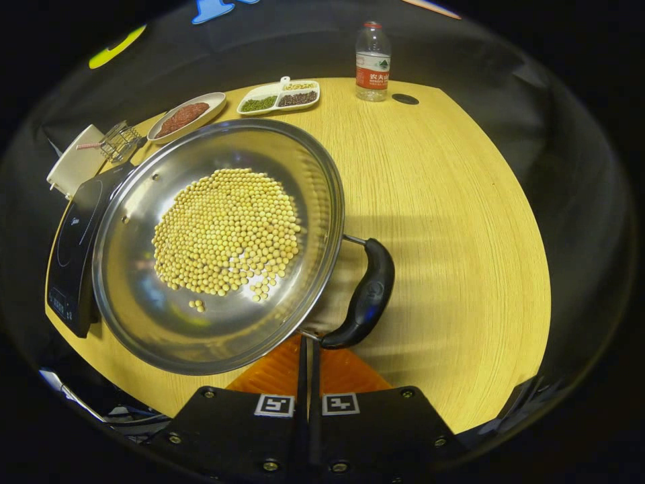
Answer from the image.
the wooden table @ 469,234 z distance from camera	19.8 cm.
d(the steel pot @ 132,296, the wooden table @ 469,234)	38.0 cm.
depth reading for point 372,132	27.6 cm.
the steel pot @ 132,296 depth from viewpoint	16.1 cm.
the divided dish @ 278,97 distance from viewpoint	32.2 cm.
